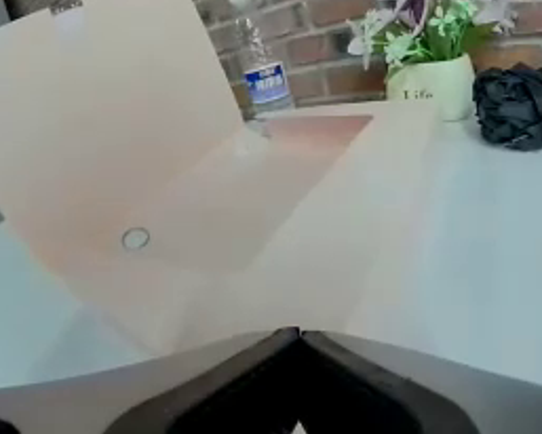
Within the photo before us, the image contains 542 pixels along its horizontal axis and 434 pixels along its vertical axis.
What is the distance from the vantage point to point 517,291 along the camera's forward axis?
0.529 ft

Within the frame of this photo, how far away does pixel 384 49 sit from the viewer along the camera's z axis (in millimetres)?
316

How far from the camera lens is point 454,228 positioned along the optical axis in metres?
0.219

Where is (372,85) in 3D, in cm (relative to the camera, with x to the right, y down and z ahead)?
(16.7, -21.6, 47.5)

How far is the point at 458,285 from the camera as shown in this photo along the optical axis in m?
0.183

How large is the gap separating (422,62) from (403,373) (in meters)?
0.372

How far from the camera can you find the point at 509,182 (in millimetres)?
232

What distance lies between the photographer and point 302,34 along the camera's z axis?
0.475m

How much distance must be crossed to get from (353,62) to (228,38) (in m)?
0.245

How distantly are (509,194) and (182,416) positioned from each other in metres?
0.274

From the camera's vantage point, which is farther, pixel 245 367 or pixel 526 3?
pixel 526 3

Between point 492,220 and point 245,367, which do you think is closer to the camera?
point 245,367

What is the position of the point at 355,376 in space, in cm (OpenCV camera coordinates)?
(2.1, 4.2, 7.9)

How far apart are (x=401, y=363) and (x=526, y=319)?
0.127 m

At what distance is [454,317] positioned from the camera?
16.8 centimetres

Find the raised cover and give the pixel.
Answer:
(100,127)

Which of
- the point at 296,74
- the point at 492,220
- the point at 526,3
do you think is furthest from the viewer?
the point at 296,74

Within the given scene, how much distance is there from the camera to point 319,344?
0.323 feet
